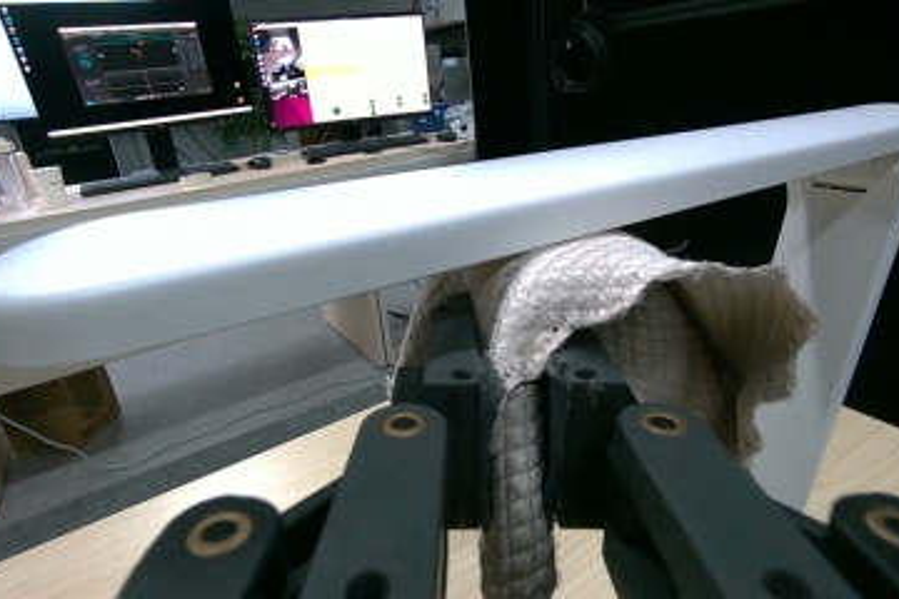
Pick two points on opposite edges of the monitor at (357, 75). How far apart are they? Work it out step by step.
Actual span ≈ 59.6 cm
Edges: (260, 81), (427, 71)
Span in the image = sqrt((427 - 260)^2 + (81 - 71)^2) = 167 px
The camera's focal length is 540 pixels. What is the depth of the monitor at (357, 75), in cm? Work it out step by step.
Depth = focal length * actual span / span in the image = 540 * 59.6 / 167 = 192.7 cm
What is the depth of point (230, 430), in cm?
173.4
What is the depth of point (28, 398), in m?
1.605
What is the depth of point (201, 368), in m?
2.149
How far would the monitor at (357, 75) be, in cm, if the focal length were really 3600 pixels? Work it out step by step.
Depth = focal length * actual span / span in the image = 3600 * 59.6 / 167 = 1284.8 cm
